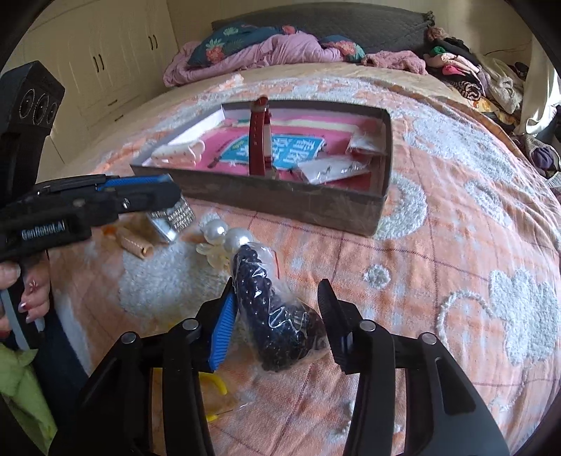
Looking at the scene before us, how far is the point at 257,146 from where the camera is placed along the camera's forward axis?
0.186 meters

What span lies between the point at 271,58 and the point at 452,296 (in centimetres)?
156.2

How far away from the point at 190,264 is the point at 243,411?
12.2 centimetres

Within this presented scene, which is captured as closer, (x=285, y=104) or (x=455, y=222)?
(x=455, y=222)

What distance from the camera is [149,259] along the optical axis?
0.177 m

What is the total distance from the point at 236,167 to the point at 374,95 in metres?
0.451

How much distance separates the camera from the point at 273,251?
11.8 cm

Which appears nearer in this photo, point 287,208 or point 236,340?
point 236,340

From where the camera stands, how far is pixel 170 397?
0.041 m

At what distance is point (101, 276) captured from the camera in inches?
6.69

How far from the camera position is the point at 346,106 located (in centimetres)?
28.0

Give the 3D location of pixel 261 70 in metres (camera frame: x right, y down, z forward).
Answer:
(-0.103, -0.942, 1.010)

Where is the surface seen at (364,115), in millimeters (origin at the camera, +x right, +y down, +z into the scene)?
(130, -174, 276)

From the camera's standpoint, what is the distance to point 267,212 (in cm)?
18.5

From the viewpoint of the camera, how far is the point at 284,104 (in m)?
0.319

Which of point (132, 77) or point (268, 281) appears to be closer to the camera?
point (268, 281)

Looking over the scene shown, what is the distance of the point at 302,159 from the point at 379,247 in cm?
13.5
